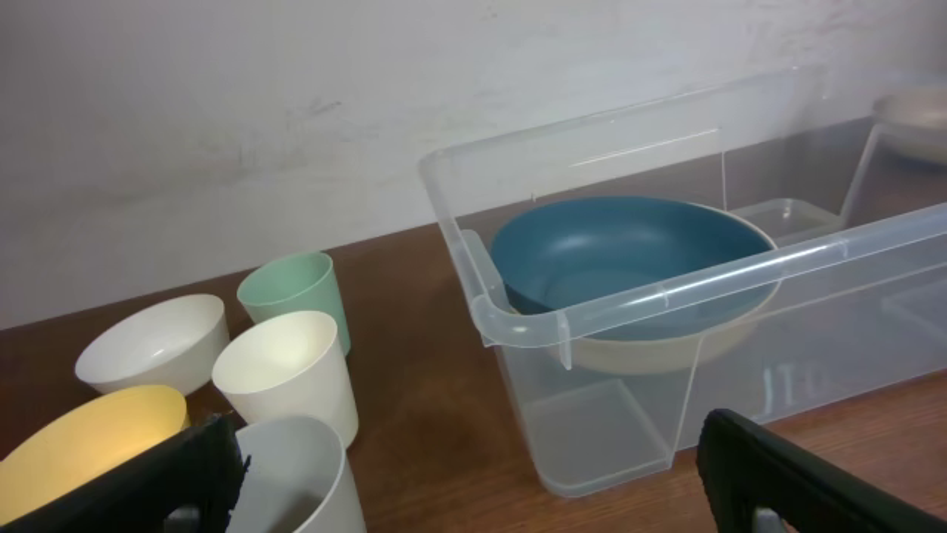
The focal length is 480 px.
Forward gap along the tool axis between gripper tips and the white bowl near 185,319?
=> 31.2 cm forward.
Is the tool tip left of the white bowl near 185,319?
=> No.
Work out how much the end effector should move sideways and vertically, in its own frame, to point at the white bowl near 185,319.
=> 27.4 cm left and 17.0 cm down.
